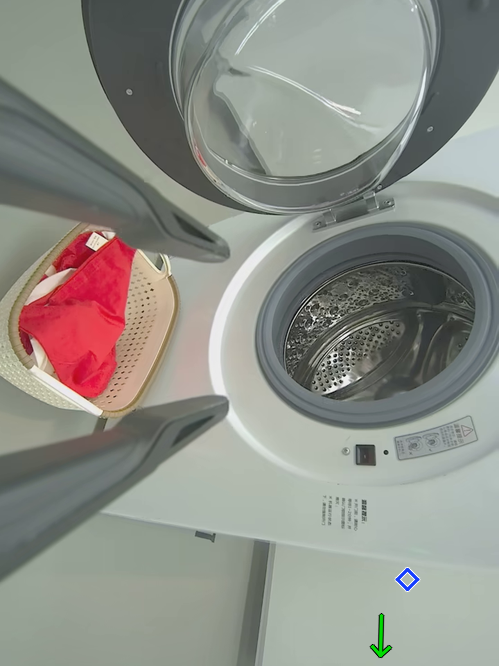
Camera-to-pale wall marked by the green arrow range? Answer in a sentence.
I'd estimate 781 millimetres.
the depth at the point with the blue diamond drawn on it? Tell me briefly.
About 836 millimetres from the camera.
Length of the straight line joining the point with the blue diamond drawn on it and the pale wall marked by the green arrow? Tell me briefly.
About 171 millimetres apart.
